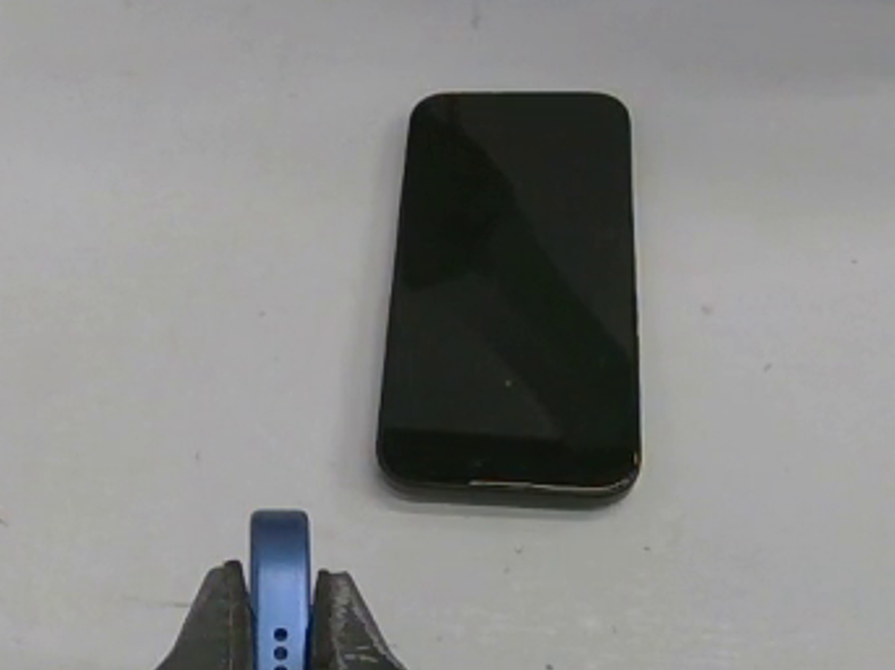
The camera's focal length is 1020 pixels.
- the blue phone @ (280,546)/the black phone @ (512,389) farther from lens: black phone
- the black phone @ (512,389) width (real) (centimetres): 7.0
